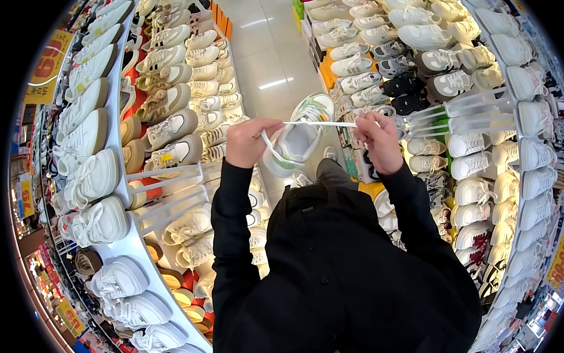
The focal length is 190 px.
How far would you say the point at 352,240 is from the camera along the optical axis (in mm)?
297

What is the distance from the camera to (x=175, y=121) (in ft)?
1.709

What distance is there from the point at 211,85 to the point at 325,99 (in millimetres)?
673

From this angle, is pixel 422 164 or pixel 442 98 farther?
pixel 422 164

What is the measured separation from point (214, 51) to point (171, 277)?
3.481 ft

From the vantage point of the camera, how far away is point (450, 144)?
46.8 cm

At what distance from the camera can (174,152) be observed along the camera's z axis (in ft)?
1.726

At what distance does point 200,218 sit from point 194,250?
0.364 ft

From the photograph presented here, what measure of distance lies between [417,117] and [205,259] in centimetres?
111.0

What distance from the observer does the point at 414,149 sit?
2.543 ft

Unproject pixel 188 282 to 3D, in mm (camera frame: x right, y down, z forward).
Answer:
(-369, 395, 579)

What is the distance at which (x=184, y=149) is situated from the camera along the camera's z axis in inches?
20.96

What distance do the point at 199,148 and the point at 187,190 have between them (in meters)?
0.157

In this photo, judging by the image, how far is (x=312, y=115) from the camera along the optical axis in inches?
14.00

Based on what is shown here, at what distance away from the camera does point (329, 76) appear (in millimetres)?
1071

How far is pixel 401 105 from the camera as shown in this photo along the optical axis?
2.432 feet

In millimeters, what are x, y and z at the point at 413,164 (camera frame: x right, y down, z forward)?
(666, -75, 790)

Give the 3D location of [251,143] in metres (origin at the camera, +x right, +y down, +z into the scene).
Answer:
(-0.051, -0.055, 0.306)

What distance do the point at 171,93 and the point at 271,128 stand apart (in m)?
0.443
